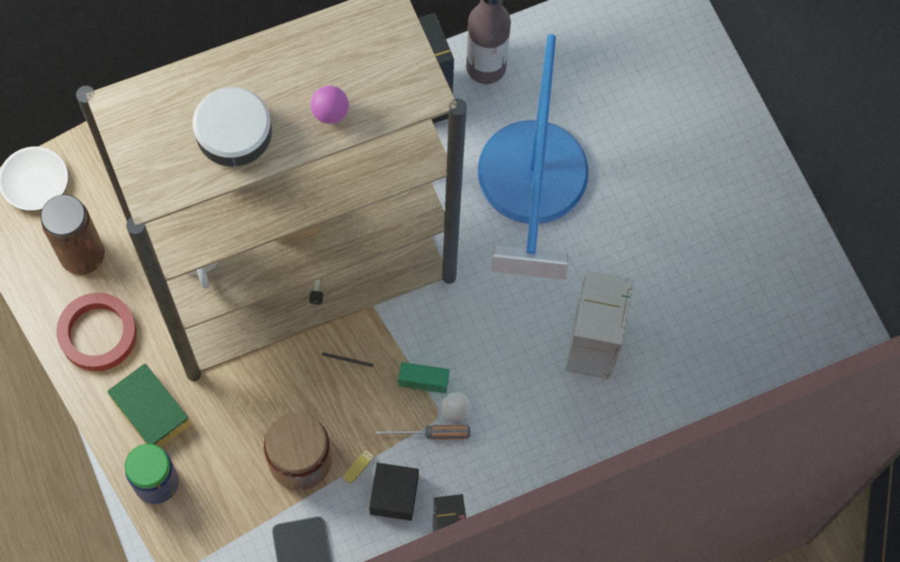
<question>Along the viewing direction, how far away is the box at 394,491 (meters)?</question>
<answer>2.43 meters</answer>
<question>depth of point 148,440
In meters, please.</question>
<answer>2.46 meters</answer>
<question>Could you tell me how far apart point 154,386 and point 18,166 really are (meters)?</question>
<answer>0.40 meters</answer>
